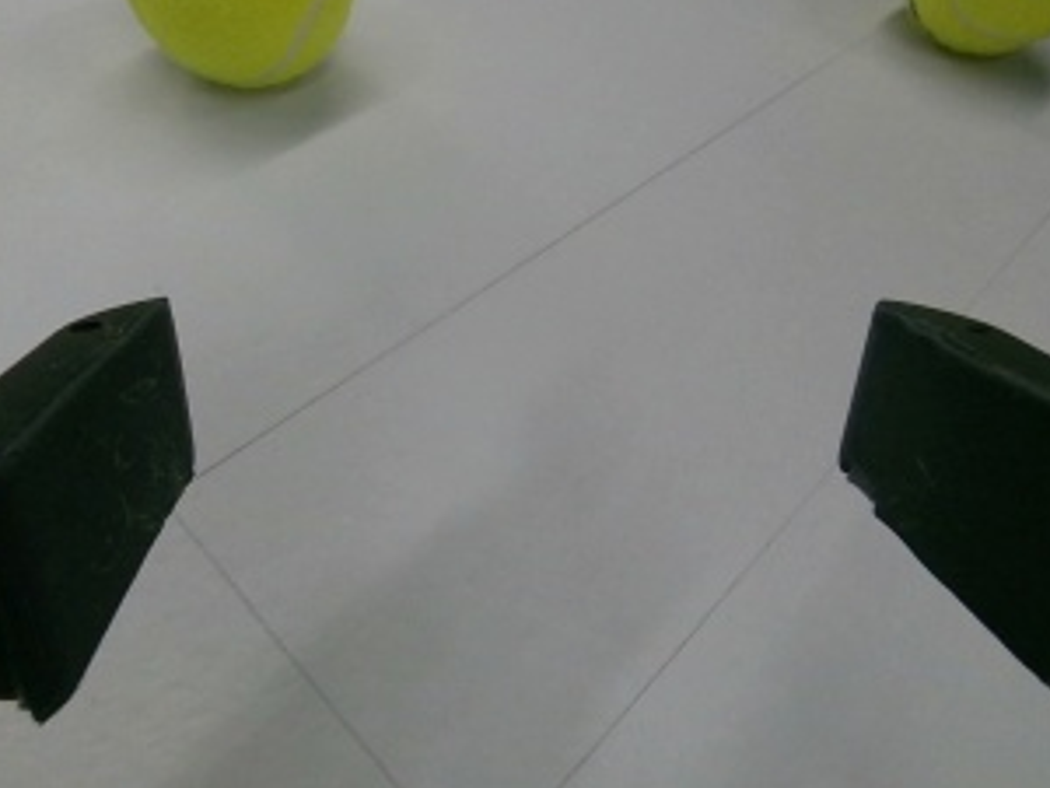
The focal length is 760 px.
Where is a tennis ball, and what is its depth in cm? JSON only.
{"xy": [243, 33], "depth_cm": 20.3}
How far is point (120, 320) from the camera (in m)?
0.088
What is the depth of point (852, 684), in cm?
14.9
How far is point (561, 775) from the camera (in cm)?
13.5
